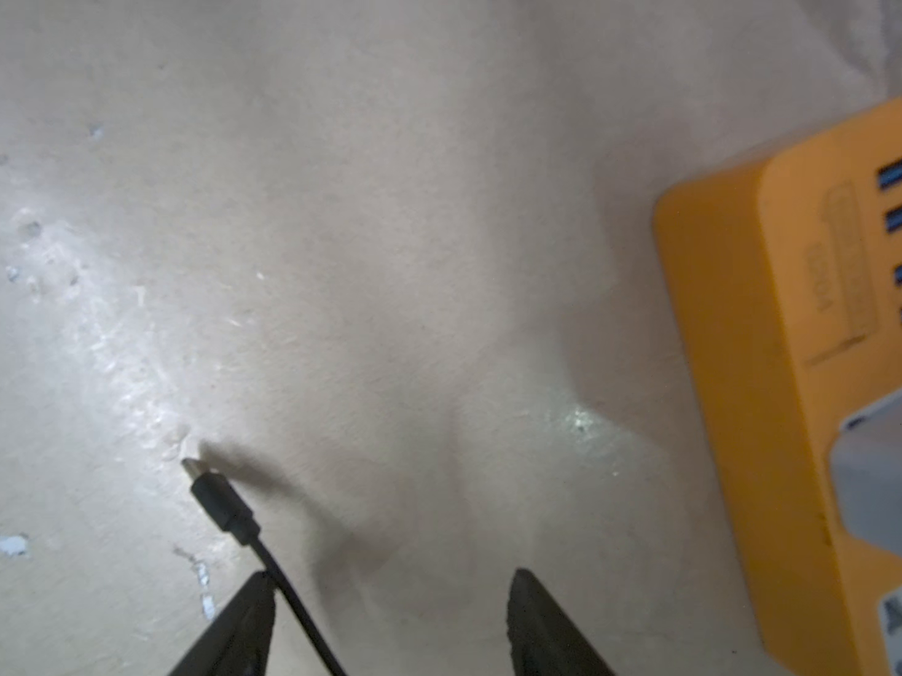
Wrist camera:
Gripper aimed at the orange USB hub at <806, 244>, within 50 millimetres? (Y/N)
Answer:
N.
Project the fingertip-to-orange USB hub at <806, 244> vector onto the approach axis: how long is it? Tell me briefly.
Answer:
37 millimetres in the pointing direction.
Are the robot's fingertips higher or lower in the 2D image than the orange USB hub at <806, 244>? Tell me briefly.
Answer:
In the 2D image, the robot's fingertips appear lower than the orange USB hub at <806, 244>.
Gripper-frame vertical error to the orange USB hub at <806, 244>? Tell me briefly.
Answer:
Move the gripper 68 millimetres up.
